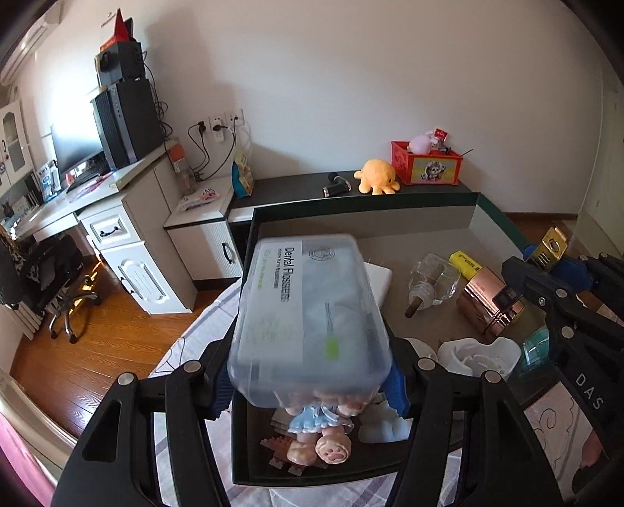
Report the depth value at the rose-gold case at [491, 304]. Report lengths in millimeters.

approx. 144mm

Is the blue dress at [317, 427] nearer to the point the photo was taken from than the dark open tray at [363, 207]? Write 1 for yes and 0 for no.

1

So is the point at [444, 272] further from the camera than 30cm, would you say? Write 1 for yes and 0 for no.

0

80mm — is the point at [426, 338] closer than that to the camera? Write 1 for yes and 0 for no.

0

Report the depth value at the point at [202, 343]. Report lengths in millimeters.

approx. 188mm

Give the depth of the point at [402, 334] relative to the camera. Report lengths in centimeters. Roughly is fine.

approx. 18cm

